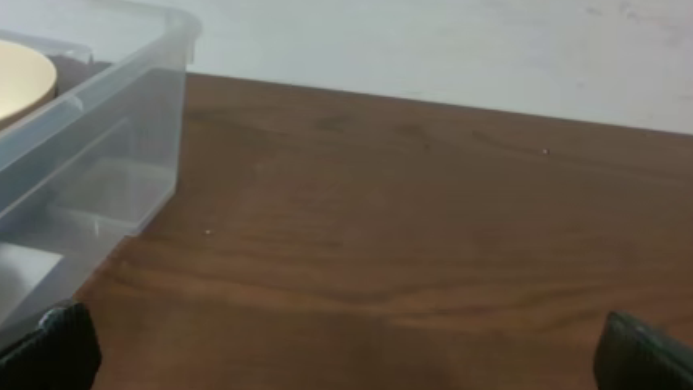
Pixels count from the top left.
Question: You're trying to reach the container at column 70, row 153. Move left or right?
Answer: Left.

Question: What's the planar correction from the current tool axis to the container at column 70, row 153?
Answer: 5.3 in to the left, then 1.3 in down.

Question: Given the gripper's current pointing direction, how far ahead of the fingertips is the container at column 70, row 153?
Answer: 6.4 in.

